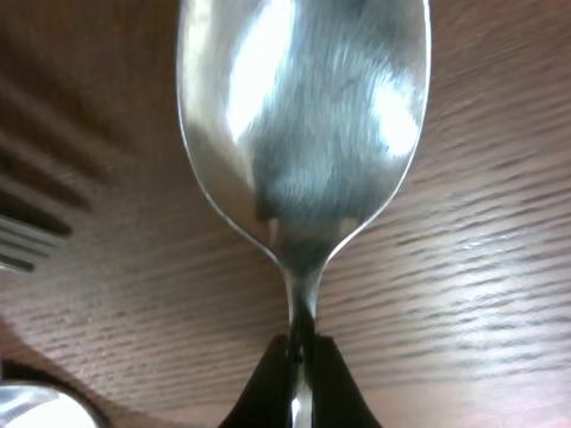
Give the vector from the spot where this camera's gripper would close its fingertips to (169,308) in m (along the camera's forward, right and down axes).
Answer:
(0.004, -0.033, -0.011)

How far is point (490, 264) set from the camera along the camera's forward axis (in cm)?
9.1

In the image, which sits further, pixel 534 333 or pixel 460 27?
pixel 534 333

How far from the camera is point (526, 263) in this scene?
0.296 feet

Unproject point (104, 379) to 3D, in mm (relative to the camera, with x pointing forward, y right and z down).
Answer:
(109, -51, 46)

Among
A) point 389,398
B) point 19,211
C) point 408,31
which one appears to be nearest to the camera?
point 408,31

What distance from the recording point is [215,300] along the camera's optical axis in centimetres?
9.7

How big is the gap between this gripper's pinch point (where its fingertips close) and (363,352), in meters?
0.019

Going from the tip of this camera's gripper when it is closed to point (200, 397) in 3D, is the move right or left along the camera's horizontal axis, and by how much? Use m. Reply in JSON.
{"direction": "left", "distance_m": 0.028}

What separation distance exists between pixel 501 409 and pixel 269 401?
0.280 feet

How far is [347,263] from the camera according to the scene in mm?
92

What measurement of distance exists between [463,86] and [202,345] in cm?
8.8

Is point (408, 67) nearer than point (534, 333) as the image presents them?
Yes

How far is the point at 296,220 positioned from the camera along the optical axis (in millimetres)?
77

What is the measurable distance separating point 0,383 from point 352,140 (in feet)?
0.367

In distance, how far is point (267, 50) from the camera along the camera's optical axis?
68 millimetres

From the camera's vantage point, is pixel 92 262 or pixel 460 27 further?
pixel 92 262

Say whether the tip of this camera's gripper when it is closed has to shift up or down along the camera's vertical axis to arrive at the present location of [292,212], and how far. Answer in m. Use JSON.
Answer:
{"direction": "up", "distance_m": 0.035}

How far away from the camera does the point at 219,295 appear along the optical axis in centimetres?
9.6

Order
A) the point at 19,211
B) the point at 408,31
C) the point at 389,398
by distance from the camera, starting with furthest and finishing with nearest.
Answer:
the point at 389,398
the point at 19,211
the point at 408,31

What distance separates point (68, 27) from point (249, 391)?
0.074 m

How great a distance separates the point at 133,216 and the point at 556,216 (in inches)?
3.78

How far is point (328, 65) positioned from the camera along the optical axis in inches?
2.68

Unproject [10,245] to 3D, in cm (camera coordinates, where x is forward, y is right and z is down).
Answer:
(9.2, -6.4, 0.7)

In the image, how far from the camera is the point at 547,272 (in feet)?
0.299

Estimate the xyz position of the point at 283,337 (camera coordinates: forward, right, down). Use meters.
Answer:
(0.091, 0.000, 0.029)
